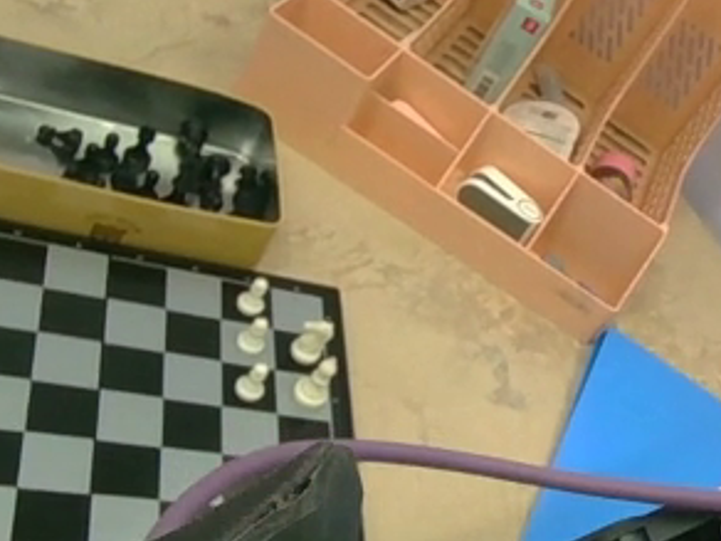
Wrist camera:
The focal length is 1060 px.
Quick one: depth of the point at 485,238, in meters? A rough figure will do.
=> The depth is 0.80 m.
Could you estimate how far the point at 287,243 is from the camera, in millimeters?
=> The camera is 756 mm from the point at 287,243.
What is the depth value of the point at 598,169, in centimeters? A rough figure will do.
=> 91 cm from the camera.
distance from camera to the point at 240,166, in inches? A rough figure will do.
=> I'd estimate 30 in.
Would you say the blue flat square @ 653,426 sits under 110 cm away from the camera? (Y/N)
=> Y
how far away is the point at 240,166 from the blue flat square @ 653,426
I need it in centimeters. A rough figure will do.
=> It's about 35 cm.
